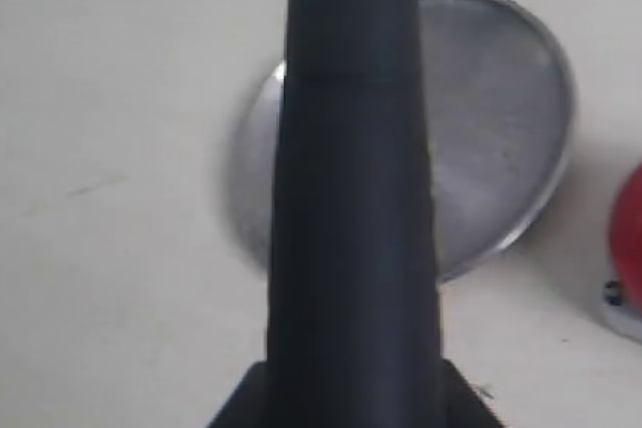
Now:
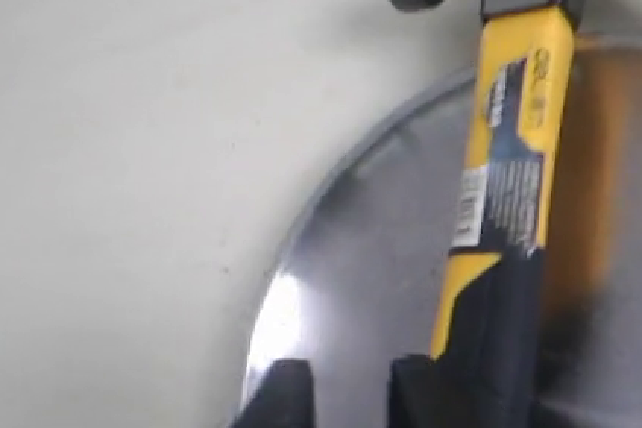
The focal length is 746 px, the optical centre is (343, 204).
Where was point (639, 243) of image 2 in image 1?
[469, 97]
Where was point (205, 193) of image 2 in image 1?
[261, 28]
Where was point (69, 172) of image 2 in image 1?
out of view
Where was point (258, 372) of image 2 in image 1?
[265, 115]
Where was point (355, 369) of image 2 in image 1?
hidden
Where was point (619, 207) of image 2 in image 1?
[468, 80]
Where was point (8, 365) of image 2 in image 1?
[97, 91]
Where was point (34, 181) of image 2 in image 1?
out of view
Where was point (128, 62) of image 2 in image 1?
out of view
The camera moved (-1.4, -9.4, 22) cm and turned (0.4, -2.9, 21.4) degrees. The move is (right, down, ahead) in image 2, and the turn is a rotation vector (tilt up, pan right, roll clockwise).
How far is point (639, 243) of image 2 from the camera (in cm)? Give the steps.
Match in image 1: (469, 97)
Lens distortion: small
Corrected for the turn = (469, 97) rotated by (-0.4, 2.9, -21.4) degrees = (460, 55)
Parallax in y = 55 - 243 = -188 px
Pixels from centre = 55 - 204 = -149 px
Depth = (focal length × move down - pixels from centre × move ahead) / parallax = (746 × (-9.4) - (-149) × 22) / (-188) = (-7012.4 - (-3278)) / (-188) = -3734.4 / (-188) = 19.9 cm
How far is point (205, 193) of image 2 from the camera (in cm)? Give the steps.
Match in image 1: (261, 28)
Lens distortion: small
Corrected for the turn = (261, 28) rotated by (-0.4, 2.9, -21.4) degrees = (241, 69)
Parallax in y = 69 - 193 = -124 px
Pixels from centre = 69 - 204 = -135 px
Depth = (focal length × move down - pixels from centre × move ahead) / parallax = (746 × (-9.4) - (-135) × 22) / (-124) = (-7012.4 - (-2970)) / (-124) = -4042.4 / (-124) = 32.6 cm
